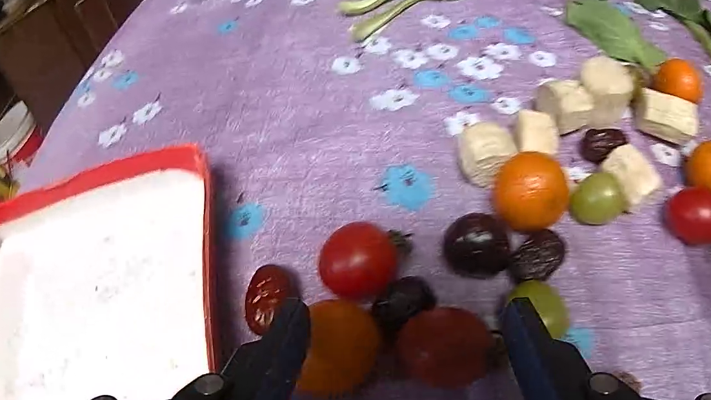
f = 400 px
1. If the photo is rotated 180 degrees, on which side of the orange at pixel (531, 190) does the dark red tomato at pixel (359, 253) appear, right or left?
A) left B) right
B
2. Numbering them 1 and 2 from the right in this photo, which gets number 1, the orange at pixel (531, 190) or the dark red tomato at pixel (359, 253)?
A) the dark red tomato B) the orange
B
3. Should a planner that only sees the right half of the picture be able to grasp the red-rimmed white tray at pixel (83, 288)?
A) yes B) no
B
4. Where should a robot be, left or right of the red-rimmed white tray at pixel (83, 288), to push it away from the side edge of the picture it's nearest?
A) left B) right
A
